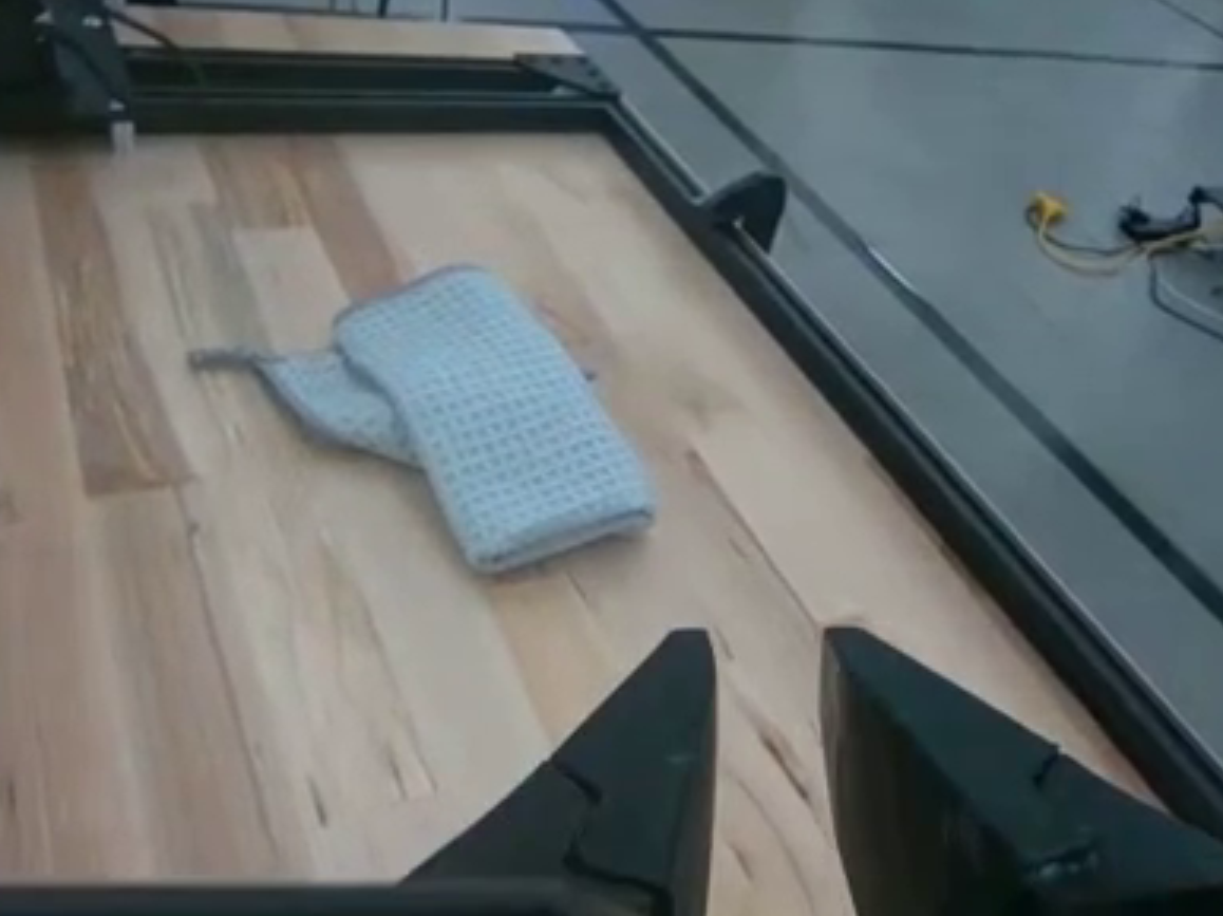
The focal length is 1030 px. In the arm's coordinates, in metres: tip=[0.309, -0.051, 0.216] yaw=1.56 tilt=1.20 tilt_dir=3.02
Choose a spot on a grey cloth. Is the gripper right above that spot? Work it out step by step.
Grey cloth: at (448, 359)
Going straight down, the gripper lands: below the picture
Gap right in the picture: about -0.056 m
Gap up in the picture: about 0.309 m
Picture right, in the arm's axes = (cos(yaw), sin(yaw)) = (cos(1.56), sin(1.56)) = (0.011, 1.000)
Picture up, in the arm's axes = (-sin(yaw), cos(yaw)) = (-1.000, 0.011)
Move = gap right * picture right + gap up * picture up = -0.056 * (0.011, 1.000) + 0.309 * (-1.000, 0.011) = (-0.310, -0.053) m
New position = tip + move = (0.309, -0.051) + (-0.310, -0.053) = (-0.001, -0.104) m
Length of the move = sqrt((-0.310)^2 + (-0.053)^2) = 0.314 m
Lined up (within 0.02 m)? 0.314 >= 0.02, so no
